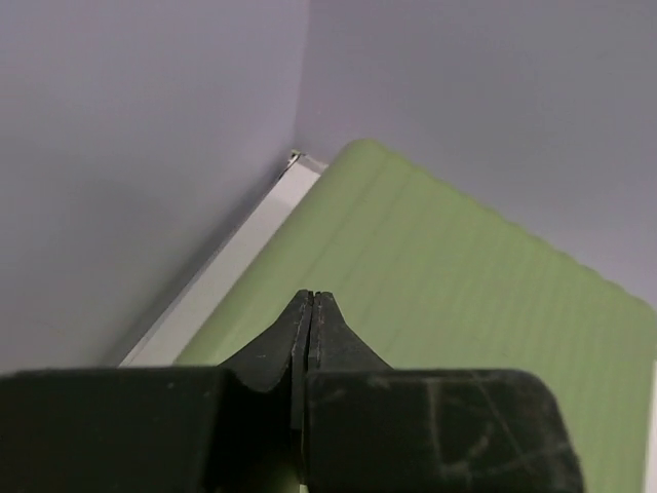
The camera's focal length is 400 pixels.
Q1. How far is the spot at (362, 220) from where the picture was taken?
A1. In camera coordinates, the spot at (362, 220) has a depth of 15.6 inches.

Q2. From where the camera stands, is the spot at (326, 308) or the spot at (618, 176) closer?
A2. Measured from the camera, the closer of the spot at (326, 308) and the spot at (618, 176) is the spot at (326, 308).

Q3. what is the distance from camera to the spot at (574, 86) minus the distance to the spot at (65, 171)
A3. Subtracting the depth of the spot at (65, 171) from that of the spot at (574, 86) gives 5.0 inches.

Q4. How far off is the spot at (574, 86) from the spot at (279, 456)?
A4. The spot at (279, 456) and the spot at (574, 86) are 20.4 inches apart.

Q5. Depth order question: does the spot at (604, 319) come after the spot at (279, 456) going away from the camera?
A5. Yes.

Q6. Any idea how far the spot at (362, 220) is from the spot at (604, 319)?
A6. The segment joining the spot at (362, 220) and the spot at (604, 319) has a length of 10.5 inches.

